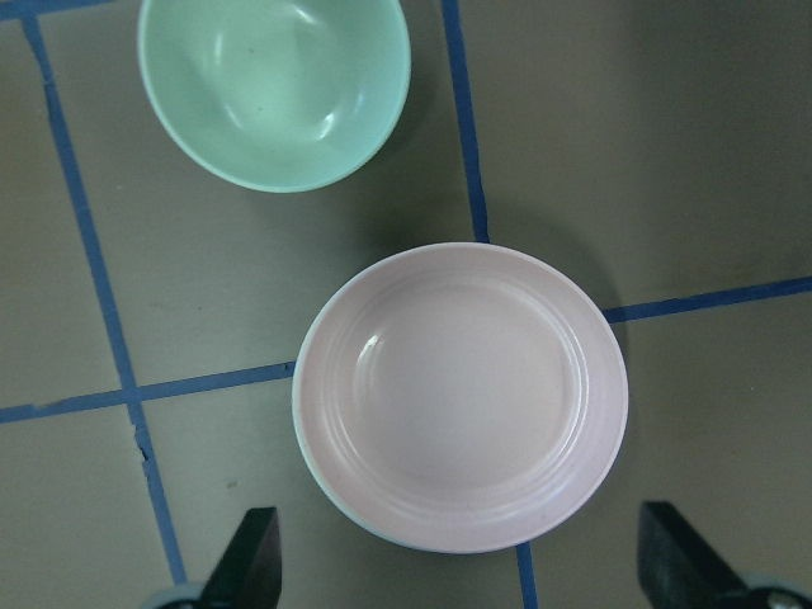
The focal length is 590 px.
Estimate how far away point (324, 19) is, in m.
0.340
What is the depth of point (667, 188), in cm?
37.2
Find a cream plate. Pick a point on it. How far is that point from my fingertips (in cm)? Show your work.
Where the fingertips would meet: pixel (455, 517), depth: about 16.0 cm
Cream plate: pixel (461, 396), depth: about 38.9 cm
Forward = object depth - fingertip depth = 38.9 - 16.0 = 22.9 cm
Right of the fingertips: about 2.2 cm
Down from the fingertips: about 0.2 cm
Straight-line distance = sqrt(forward^2 + right^2 + down^2) = sqrt(22.9^2 + 2.2^2 + 0.2^2) = 23.0 cm
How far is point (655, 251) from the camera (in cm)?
38.0
